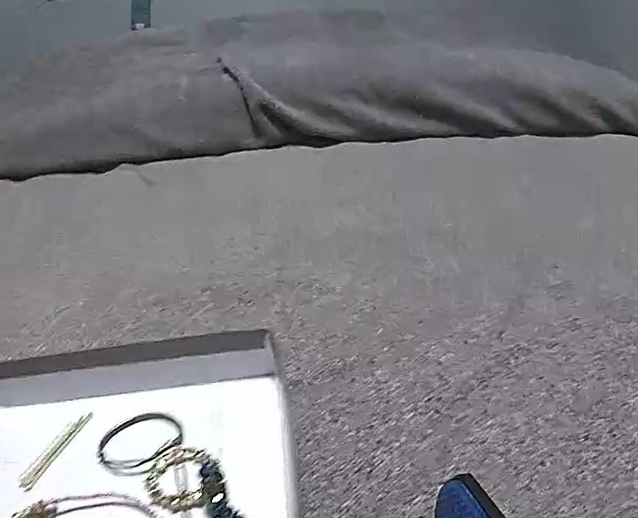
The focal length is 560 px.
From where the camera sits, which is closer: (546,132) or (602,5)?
(546,132)

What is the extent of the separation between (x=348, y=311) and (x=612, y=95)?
64.6 cm

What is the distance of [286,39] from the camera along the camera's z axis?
1.171 metres

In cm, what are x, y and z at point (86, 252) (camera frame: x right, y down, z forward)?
(-23.6, -1.0, 54.1)

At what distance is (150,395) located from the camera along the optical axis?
0.333 meters

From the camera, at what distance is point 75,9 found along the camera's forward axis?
2.032m

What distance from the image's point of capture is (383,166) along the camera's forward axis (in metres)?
0.682

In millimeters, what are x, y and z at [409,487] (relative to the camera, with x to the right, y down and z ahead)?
(48, 110, 259)

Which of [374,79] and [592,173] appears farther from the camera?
[374,79]

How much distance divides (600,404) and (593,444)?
0.035 metres

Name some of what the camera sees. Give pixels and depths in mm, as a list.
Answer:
- shallow white-lined tray (66,385): 329 mm

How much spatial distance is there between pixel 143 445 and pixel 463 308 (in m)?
0.240

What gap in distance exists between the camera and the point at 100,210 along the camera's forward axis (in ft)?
2.100

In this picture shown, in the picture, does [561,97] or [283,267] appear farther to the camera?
[561,97]

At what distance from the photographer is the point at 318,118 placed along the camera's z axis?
0.772 m

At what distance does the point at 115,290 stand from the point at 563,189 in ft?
1.596

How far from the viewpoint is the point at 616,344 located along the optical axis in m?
0.347

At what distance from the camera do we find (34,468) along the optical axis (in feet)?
0.912
